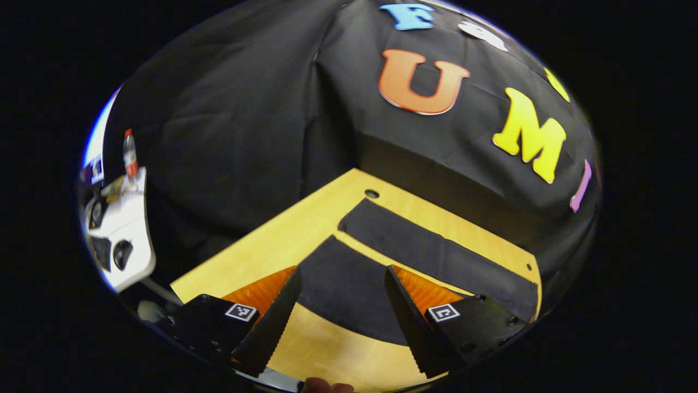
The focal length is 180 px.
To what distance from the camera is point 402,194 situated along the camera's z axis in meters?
0.618

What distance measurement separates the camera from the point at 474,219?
1.853 feet

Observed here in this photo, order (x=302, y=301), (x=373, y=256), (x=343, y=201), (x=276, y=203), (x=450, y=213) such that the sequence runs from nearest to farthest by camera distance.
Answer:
(x=302, y=301)
(x=373, y=256)
(x=343, y=201)
(x=450, y=213)
(x=276, y=203)

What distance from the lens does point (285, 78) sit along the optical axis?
17.40 inches

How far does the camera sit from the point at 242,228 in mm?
661

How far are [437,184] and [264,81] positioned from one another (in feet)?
2.398

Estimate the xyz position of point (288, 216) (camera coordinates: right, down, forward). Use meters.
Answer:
(-0.133, 0.046, 0.366)

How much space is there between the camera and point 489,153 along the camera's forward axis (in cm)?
41.4

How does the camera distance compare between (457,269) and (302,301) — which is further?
(457,269)

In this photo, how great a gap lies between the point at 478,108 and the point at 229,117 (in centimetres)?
79.8

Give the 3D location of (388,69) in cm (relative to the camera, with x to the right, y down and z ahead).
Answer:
(13.8, -50.8, 43.1)

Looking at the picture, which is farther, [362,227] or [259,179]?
[259,179]

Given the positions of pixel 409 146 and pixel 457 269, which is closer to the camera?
pixel 457 269

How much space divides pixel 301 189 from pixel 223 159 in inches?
14.99

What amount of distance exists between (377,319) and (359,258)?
5.35 inches

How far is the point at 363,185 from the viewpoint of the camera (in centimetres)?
60.4

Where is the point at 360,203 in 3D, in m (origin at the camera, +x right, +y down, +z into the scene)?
(0.034, 0.016, 0.485)

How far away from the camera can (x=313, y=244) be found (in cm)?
31.6

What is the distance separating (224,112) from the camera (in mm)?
384

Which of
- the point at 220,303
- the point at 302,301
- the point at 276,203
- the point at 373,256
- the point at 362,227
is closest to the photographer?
the point at 220,303

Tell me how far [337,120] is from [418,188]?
0.421 meters

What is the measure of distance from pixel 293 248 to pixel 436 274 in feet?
1.051

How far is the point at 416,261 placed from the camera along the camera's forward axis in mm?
350
